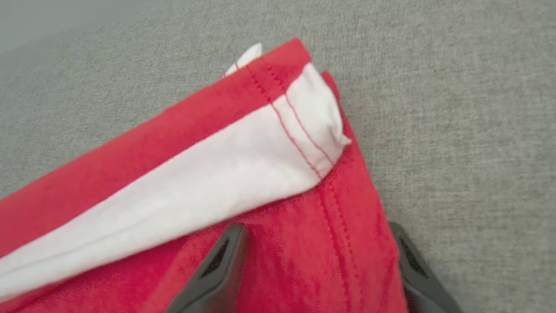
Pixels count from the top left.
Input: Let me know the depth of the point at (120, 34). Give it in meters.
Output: 0.240 m
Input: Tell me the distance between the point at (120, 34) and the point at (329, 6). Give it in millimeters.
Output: 151 mm
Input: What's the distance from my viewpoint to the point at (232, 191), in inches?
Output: 4.3 in
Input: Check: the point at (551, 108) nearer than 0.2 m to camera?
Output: Yes
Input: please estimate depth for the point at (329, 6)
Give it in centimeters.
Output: 16.3 cm
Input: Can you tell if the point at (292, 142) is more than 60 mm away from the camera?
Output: Yes
